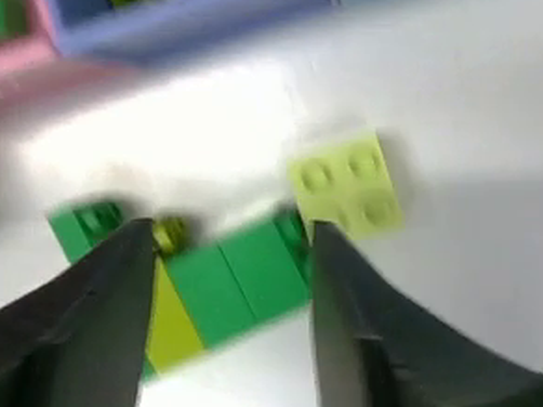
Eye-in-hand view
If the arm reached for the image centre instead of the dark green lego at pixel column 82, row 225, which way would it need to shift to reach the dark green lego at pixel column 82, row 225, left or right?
left
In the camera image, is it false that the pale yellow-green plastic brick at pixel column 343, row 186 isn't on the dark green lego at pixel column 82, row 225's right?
yes
